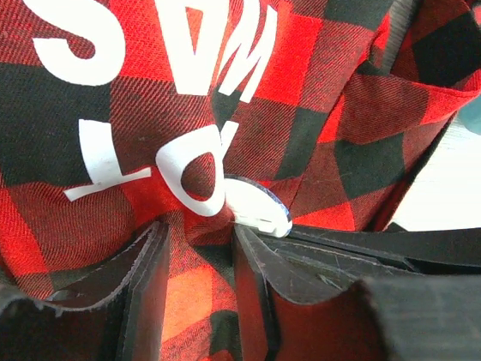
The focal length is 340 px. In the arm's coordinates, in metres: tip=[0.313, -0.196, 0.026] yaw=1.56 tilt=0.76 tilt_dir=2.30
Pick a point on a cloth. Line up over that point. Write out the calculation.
Cloth: at (47, 68)
Spot straight below the gripper: (199, 230)
Offset right in the image ≈ -0.053 m
Offset up in the image ≈ 0.069 m
Image right, in the arm's axes = (cos(yaw), sin(yaw)) = (cos(1.56), sin(1.56)) = (0.011, 1.000)
Image up, in the arm's axes = (-sin(yaw), cos(yaw)) = (-1.000, 0.011)
Move = offset right · image right + offset up · image up = -0.053 · (0.011, 1.000) + 0.069 · (-1.000, 0.011) = (-0.070, -0.052) m
Target = tip + move = (0.313, -0.196) + (-0.070, -0.052) = (0.243, -0.248) m
Distance to move = √((-0.070)² + (-0.052)²) = 0.087 m
Lined up already (within 0.02 m)? 0.087 ≥ 0.02, so no
